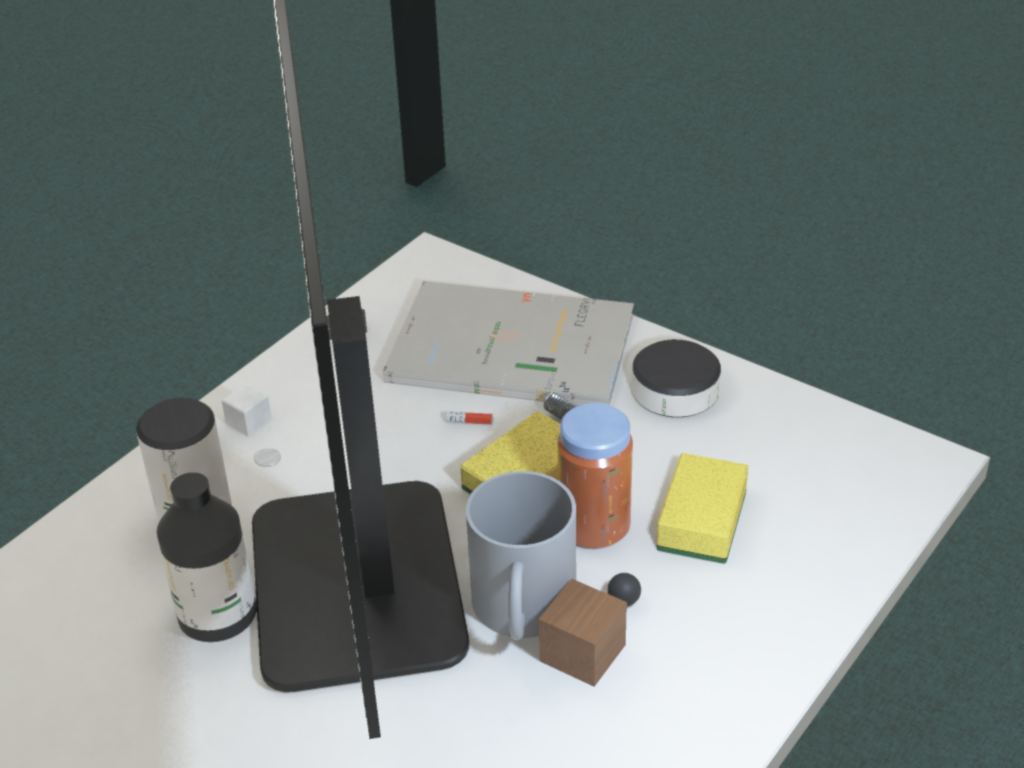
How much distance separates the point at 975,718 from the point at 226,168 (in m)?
1.992

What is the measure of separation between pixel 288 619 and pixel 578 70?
2611mm

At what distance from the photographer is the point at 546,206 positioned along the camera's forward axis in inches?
127.89

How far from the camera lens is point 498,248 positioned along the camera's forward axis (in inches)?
123.39

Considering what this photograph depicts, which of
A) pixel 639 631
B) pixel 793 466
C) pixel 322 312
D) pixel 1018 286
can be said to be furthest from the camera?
pixel 1018 286

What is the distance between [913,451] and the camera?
1439mm

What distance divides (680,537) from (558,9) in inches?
111.63

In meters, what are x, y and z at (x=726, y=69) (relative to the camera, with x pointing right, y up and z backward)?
(0.507, 0.744, -3.683)

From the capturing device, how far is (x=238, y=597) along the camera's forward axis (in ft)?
4.161

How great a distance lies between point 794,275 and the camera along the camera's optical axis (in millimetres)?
3034

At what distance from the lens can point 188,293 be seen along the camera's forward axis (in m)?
3.045

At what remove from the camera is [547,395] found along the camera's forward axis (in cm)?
150.3

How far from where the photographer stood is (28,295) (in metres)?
3.055

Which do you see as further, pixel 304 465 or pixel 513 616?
pixel 304 465

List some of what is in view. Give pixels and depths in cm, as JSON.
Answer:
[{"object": "bottle", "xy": [205, 562], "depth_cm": 122.6}, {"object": "can", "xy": [676, 378], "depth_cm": 147.6}]

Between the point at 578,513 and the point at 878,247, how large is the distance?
1.935 metres

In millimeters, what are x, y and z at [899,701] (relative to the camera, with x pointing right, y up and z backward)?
(554, -454, -2225)

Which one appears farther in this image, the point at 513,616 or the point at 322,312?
the point at 513,616
